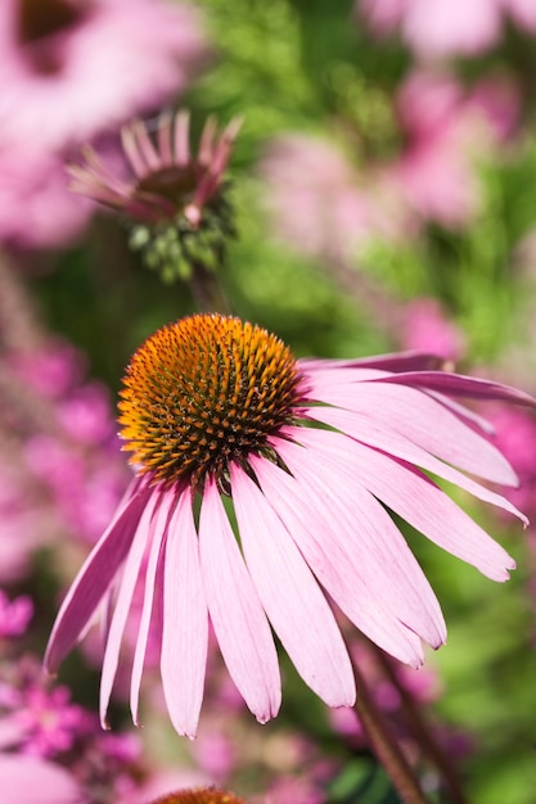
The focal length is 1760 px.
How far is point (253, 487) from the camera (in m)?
0.282
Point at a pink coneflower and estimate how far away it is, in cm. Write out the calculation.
Position in the image: (280, 511)
Edges: (49, 646), (508, 388)
Size in pixels = √((508 - 49)² + (646 - 388)²) = 527 px
Actual size ≈ 8.4 cm
Depth = focal length · actual size / size in pixels = 1760 · 8.4 / 527 = 28.1 cm
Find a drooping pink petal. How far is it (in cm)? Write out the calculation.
Position in the image: (184, 622)
Edges: (184, 493), (187, 735)
Size in pixels = √((187 - 184)² + (735 - 493)²) = 242 px
Actual size ≈ 3.7 cm
Depth = focal length · actual size / size in pixels = 1760 · 3.7 / 242 = 26.9 cm
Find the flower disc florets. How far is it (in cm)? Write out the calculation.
Position in the image: (206, 398)
Edges: (129, 450), (284, 344)
Size in pixels = √((284 - 129)² + (450 - 344)²) = 188 px
Actual size ≈ 3.3 cm
Depth = focal length · actual size / size in pixels = 1760 · 3.3 / 188 = 30.9 cm
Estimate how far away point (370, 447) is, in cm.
28.0
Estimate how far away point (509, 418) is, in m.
0.381
